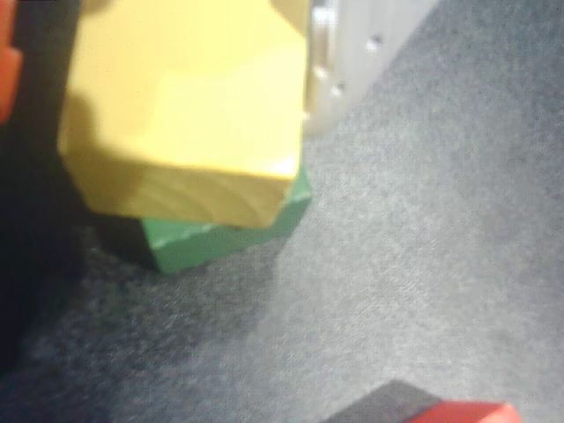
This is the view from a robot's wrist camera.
From the camera, how far is pixel [211, 321] (centimeters)? Just the number. -> 8.3
Pixel [501, 48] is how far from the camera (centimeters)? Just the number. -> 9.0
Please tell me the depth of pixel [359, 142] as seen from the camera. (Unit: centimeters) Just the number. -> 9.1
From this vantage point, how far off is pixel [349, 234] (centimeters)? Just the number. -> 8.7
i need the depth for pixel [290, 258]
(Unit: centimeters) Just the number. -> 8.7
I'd like the distance from the camera to pixel [113, 304]. (Unit: centimeters) Just the number. -> 8.3
